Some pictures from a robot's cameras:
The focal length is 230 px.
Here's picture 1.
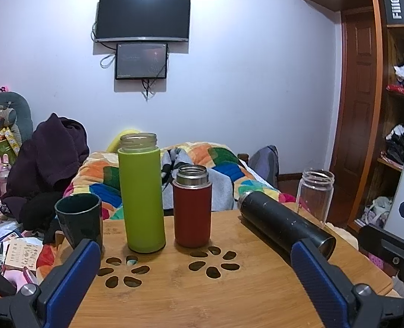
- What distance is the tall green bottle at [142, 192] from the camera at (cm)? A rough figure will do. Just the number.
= 31
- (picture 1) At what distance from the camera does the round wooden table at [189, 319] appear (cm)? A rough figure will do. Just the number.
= 22
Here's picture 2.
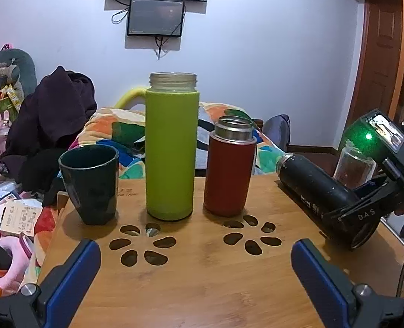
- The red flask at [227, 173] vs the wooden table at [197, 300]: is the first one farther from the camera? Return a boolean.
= True
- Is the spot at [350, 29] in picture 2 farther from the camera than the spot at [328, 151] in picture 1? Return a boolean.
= False
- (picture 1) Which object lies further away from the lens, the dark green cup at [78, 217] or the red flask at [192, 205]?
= red flask
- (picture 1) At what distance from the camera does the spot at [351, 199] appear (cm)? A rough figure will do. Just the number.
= 208
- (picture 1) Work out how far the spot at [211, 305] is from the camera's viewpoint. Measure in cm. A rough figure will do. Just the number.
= 24
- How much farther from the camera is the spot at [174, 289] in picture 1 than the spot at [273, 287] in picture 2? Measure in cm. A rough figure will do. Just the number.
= 6
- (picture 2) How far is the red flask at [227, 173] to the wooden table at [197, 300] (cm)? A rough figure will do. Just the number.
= 15
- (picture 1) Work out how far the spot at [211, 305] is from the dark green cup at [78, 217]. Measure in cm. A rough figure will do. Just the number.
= 21
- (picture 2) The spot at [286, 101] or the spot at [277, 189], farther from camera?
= spot at [286, 101]
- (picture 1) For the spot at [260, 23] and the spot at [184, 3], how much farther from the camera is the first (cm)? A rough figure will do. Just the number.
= 26
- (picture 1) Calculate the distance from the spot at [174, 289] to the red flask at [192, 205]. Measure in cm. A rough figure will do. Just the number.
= 13
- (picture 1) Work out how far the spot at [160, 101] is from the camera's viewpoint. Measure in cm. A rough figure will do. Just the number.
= 181
